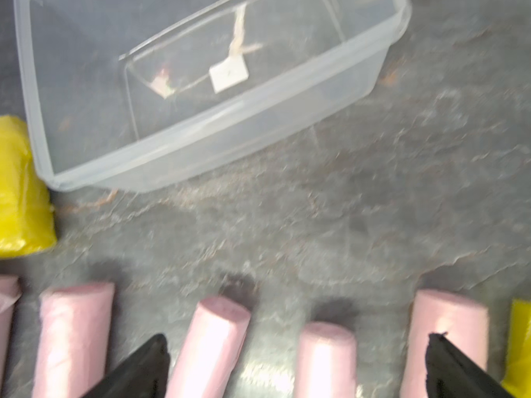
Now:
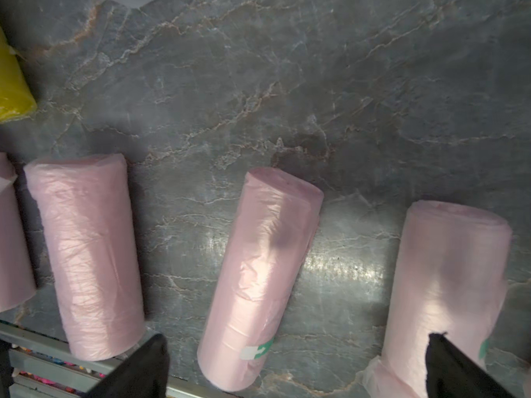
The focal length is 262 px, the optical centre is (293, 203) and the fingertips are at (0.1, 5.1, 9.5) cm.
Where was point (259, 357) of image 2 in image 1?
out of view
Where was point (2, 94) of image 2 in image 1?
[37, 238]
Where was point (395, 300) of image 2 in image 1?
out of view
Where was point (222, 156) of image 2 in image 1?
[185, 286]
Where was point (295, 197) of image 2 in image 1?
[227, 320]
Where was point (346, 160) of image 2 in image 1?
[268, 292]
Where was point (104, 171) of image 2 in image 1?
[99, 297]
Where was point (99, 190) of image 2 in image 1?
[92, 311]
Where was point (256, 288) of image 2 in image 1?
[195, 391]
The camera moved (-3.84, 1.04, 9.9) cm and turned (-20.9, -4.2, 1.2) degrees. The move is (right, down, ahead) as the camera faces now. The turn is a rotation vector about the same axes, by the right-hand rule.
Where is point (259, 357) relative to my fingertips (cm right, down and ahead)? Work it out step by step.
Match in image 1: out of view, so can't triangulate
Depth: about 16.5 cm
Right of the camera: about -2.2 cm
Down from the camera: about 9.1 cm
From the fingertips = (right, down, depth) - fingertips = (-2.2, 9.1, 16.5) - (0.1, 5.1, 9.5) = (-2.3, 4.0, 7.0) cm
Between the fingers? no
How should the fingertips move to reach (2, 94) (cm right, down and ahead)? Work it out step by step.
Match in image 1: (37, 238)
Lens distortion: small
Without the rotation = (37, 238) rotated by (20.9, 4.2, -1.2) degrees = (69, 147)
Parallax in x = 69 - 2 = 67 px
Pixels from centre = 69 - 293 = -224 px
Depth = (focal length * move right - pixels from centre * move ahead) / parallax = (262 * (-3.84) - (-224) * 9.9) / 67 = (-1006.08 - (-2217.6)) / 67 = 1211.52 / 67 = 18.1 cm
Right of the camera: about -20.2 cm
Down from the camera: about -7.0 cm
From the fingertips = (right, down, depth) - fingertips = (-20.2, -7.0, 18.1) - (0.1, 5.1, 9.5) = (-20.3, -12.1, 8.6) cm
Between the fingers? no
